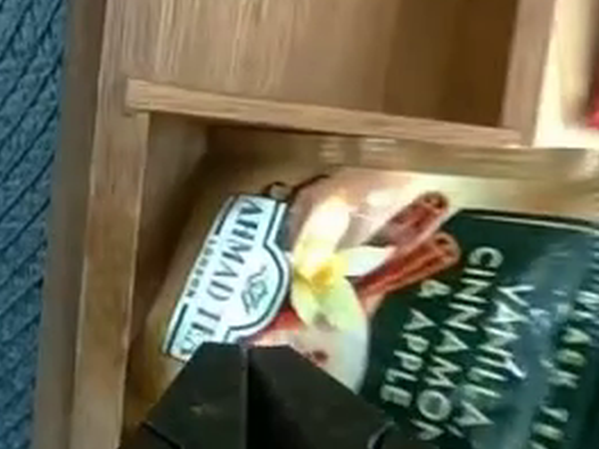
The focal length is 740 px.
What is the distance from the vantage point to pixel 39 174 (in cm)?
15.1

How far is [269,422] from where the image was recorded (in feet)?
0.283

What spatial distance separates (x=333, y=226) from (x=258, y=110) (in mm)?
24

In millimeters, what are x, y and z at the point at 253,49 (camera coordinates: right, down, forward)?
(-10, -38, 160)

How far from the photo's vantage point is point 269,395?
0.087 m

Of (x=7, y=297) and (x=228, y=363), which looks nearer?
(x=228, y=363)

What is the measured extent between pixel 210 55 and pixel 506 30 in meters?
0.075

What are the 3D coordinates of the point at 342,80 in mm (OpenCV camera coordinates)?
(9, -32, 170)

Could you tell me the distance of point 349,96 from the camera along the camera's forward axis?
17.1cm

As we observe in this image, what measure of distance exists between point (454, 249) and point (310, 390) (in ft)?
0.176

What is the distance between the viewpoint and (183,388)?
83 millimetres

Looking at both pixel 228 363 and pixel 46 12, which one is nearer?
pixel 228 363

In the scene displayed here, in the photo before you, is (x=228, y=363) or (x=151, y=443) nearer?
(x=151, y=443)

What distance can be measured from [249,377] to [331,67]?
96 mm

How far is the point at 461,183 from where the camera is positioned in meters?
0.135

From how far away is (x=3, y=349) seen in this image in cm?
15.3

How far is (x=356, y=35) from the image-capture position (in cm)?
17.1

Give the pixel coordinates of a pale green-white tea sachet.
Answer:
(417, 333)
